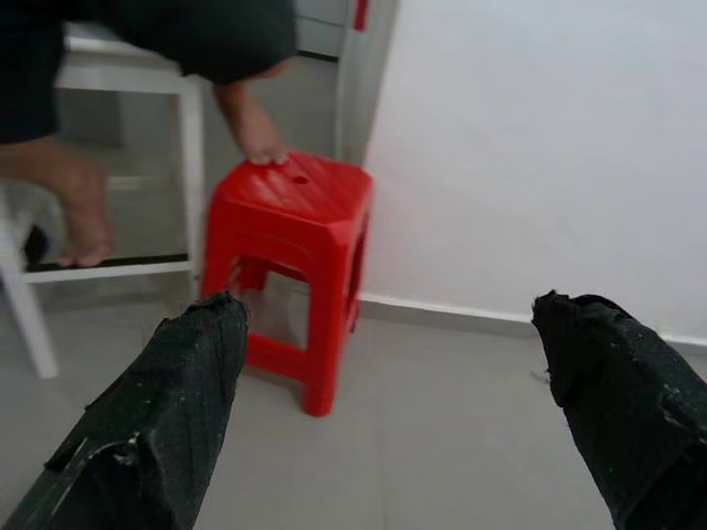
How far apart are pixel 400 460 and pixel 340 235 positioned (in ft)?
1.576

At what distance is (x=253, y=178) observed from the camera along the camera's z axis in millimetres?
795

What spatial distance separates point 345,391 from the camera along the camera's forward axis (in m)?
1.004

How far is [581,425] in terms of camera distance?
0.085m

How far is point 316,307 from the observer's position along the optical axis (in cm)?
79.1

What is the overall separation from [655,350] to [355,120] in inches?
41.96

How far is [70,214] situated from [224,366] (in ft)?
2.865

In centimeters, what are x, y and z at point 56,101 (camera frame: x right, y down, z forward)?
(-37.8, -20.5, 57.4)

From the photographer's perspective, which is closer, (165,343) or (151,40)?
(165,343)

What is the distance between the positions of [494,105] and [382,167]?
244mm

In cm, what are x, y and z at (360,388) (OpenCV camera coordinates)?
(1.6, 28.5, 101.6)

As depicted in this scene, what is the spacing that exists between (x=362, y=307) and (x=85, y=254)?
2.089 feet

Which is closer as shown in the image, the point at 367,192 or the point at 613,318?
the point at 613,318

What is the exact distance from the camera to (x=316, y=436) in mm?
906

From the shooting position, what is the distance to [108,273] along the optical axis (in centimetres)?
83.7

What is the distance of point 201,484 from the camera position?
0.248 feet

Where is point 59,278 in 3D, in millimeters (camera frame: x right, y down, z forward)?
(-531, 30, 812)

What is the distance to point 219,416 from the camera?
85mm

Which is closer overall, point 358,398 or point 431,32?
point 431,32

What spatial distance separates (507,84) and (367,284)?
54.9 cm

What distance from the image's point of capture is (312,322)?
0.809m

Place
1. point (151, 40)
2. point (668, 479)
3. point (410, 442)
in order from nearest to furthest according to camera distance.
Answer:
point (668, 479), point (151, 40), point (410, 442)

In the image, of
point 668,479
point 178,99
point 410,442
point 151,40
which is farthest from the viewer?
point 410,442
